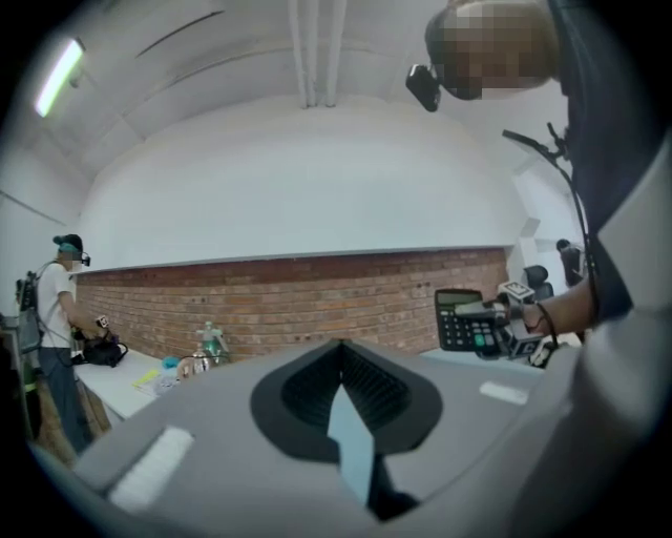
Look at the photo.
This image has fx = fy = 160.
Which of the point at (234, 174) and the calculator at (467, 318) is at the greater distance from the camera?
The point at (234, 174) is further away.
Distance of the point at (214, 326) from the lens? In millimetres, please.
Looks like 760 millimetres.
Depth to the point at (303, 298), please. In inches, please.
Around 33.7 inches.
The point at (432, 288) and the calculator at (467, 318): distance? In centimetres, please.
Roughly 77.2 centimetres in a straight line.
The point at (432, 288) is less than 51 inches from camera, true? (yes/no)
yes
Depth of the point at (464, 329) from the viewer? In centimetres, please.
It's roughly 25.7 centimetres from the lens.
